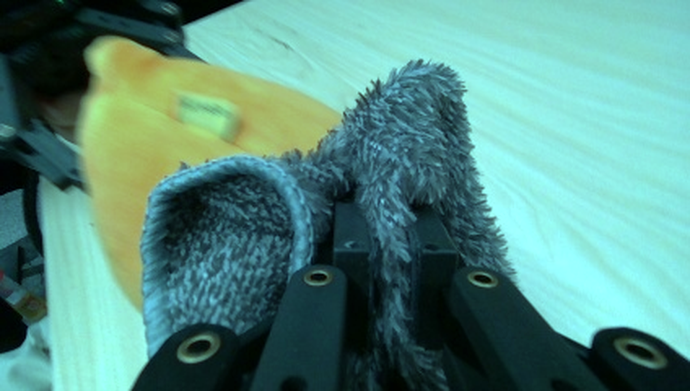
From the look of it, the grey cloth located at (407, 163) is 8.6 cm from the camera.
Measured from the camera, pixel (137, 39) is 18.1 cm away.
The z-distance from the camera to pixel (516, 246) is 18.2 cm.
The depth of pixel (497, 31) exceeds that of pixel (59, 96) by 13.6 cm.
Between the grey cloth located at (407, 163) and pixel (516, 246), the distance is 12.6 cm.
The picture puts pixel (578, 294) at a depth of 16.1 cm.
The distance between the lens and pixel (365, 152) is 9.1 cm.
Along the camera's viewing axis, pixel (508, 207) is 19.9 cm out.
